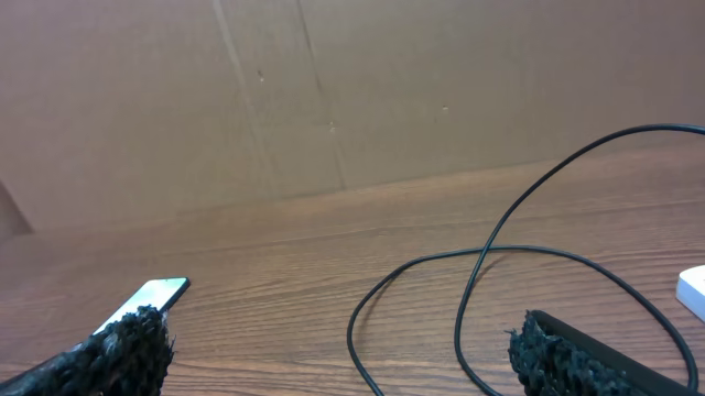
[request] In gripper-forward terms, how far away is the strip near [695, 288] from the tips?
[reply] about 0.146 meters
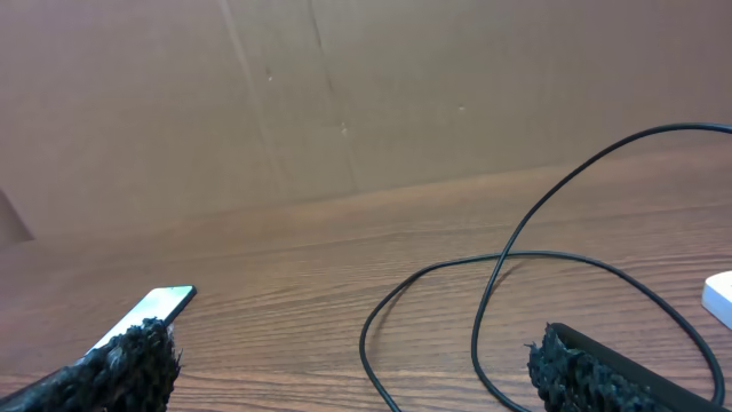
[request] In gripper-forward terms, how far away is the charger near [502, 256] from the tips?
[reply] about 0.255 meters
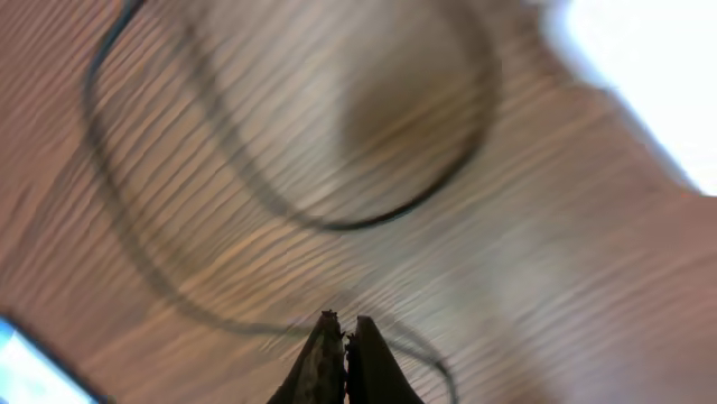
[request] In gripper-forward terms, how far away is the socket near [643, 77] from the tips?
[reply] about 0.118 meters
